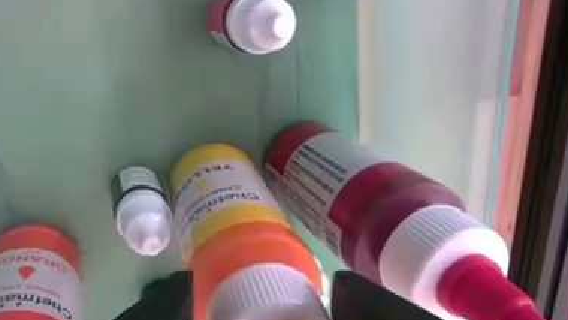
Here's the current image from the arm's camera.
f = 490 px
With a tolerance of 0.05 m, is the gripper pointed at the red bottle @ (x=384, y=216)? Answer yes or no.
Yes.

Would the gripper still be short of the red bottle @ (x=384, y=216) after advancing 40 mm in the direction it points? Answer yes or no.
No.

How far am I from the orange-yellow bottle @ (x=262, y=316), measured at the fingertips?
The gap from the gripper tips to the orange-yellow bottle @ (x=262, y=316) is around 17 mm.

